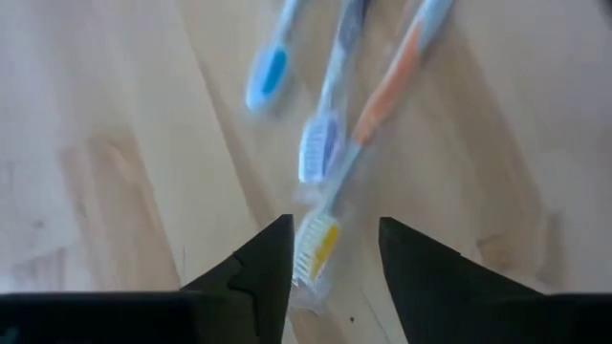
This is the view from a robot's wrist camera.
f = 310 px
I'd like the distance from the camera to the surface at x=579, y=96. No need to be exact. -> Estimated at 157 mm.
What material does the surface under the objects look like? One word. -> Wood
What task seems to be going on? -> The gripper seems to be picking up toothbrushes from a surface.
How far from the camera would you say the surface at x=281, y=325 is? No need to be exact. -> About 87 mm.
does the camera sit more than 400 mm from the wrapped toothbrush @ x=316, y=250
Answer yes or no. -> no
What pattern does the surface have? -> Light and darker planks
